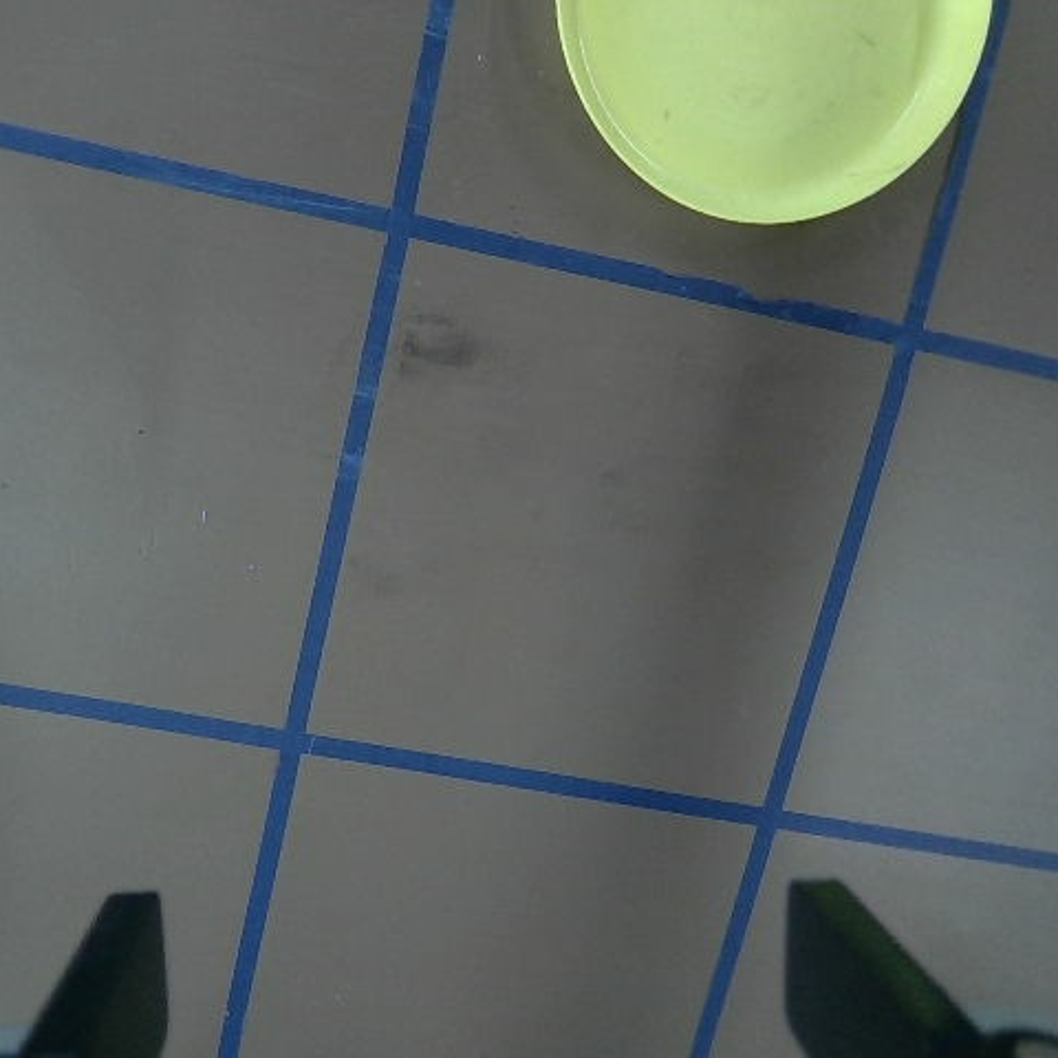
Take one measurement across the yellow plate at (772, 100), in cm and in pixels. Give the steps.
Real span ≈ 16.0 cm
Edge pixels: (585, 112), (957, 112)
Span in pixels = 957 − 585 = 372 px
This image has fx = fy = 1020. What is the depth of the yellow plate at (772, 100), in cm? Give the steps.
Depth = focal length × real span / span in pixels = 1020 × 16.0 / 372 = 43.9 cm
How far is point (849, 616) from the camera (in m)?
0.487
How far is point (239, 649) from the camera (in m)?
0.466
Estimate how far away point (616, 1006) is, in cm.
51.9
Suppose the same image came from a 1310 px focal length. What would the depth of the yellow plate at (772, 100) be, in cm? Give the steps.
Depth = focal length × real span / span in pixels = 1310 × 16.0 / 372 = 56.3 cm
